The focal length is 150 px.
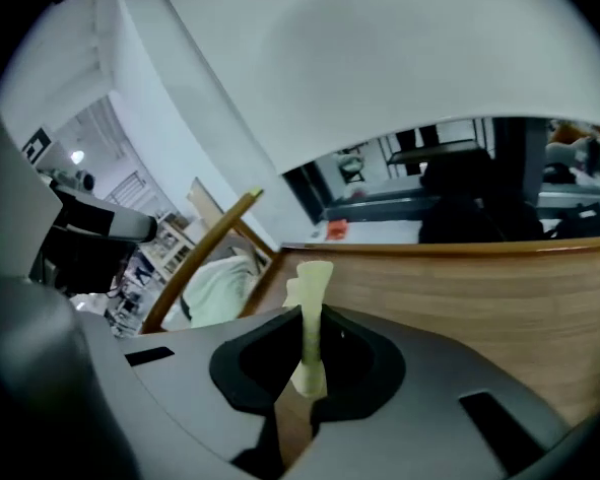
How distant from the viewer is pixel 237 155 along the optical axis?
54.2 centimetres

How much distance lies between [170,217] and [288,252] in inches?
68.44

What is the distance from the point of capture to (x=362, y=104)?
27.9 centimetres

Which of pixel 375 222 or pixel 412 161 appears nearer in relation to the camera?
pixel 375 222

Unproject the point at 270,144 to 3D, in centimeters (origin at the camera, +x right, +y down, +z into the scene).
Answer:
(-12.2, -37.9, 54.7)

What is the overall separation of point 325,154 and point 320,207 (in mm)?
424

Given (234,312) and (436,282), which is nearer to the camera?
(436,282)

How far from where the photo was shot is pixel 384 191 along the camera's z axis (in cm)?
76.2

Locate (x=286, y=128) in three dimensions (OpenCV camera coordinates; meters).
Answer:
(-0.050, -0.381, 0.453)

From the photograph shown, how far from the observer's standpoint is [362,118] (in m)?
0.31

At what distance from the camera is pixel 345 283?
0.20 metres

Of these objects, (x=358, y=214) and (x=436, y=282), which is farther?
(x=358, y=214)

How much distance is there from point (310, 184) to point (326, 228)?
10.22 inches

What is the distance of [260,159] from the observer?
60.8 cm

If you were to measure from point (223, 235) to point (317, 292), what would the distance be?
0.684 ft

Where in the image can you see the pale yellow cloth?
[312,284]

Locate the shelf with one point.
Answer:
(468,288)

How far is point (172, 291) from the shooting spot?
0.19 metres

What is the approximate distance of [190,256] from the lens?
0.22m
